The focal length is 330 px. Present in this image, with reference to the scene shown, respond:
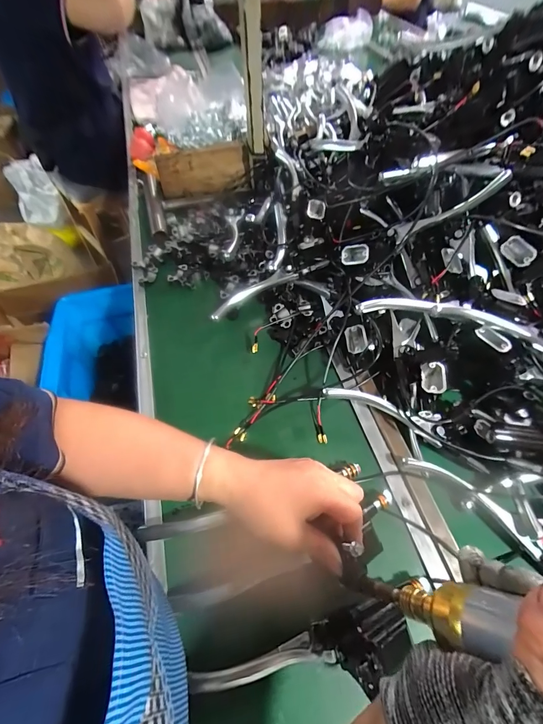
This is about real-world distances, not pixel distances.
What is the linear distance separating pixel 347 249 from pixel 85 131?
1099mm

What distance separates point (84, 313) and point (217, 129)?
506 mm

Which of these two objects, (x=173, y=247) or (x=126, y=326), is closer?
(x=173, y=247)

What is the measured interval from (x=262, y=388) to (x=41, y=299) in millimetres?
891

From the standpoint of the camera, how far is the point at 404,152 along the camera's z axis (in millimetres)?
420

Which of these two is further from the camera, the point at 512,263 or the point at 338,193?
the point at 338,193

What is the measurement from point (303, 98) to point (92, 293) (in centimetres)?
68.6

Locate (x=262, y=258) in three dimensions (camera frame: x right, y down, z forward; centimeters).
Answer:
(-1.5, -16.7, 53.2)

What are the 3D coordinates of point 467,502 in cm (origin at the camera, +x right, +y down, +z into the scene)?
(20.5, 14.7, 34.6)

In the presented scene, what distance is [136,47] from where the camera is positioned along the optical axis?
59.62 inches

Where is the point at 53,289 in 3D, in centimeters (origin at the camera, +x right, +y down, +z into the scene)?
(-63.7, -21.3, 96.8)

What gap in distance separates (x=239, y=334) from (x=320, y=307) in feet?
0.422

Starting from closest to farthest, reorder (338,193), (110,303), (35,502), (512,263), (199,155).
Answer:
(35,502)
(512,263)
(338,193)
(199,155)
(110,303)

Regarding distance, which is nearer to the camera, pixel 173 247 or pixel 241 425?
pixel 241 425

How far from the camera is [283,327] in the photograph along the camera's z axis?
481 millimetres

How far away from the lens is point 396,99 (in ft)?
1.582

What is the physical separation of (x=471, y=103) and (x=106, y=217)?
1.214 metres

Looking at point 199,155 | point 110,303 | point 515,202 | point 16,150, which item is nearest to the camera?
point 515,202

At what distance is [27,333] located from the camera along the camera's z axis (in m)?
0.707

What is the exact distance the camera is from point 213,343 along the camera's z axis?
1.611ft

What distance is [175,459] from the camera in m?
0.289

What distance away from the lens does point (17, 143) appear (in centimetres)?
191.7

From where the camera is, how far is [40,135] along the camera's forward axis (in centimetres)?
105.1
